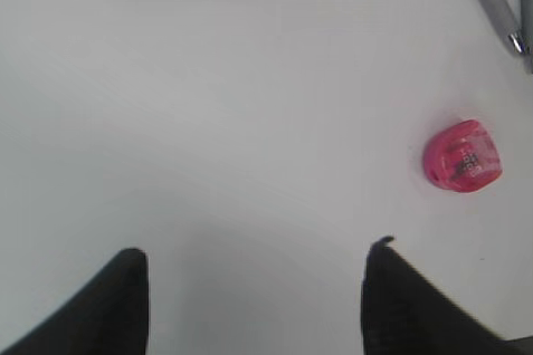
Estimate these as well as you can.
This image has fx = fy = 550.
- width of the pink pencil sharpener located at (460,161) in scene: 4.1 cm
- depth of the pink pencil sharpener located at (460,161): 31.6 cm
